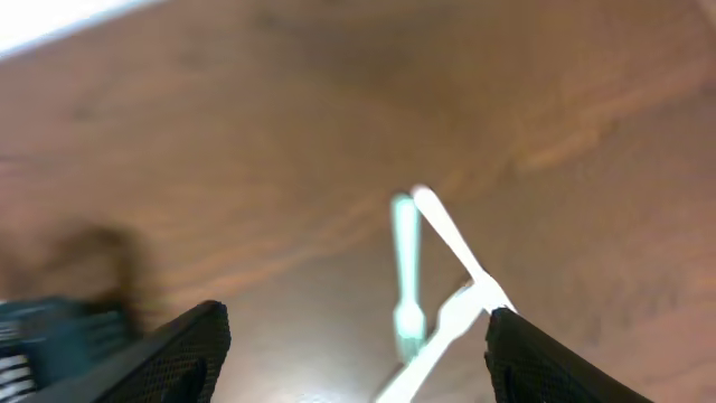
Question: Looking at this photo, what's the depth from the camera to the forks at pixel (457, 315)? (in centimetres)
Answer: ~36.0 centimetres

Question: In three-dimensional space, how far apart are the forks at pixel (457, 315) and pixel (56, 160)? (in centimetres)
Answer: ~45.5 centimetres

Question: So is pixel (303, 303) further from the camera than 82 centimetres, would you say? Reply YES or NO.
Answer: NO

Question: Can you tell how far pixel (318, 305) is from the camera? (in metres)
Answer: ~0.365 metres

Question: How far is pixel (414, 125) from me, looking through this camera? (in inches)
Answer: ~15.2 inches

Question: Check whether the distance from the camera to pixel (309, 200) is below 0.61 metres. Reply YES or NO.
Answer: YES

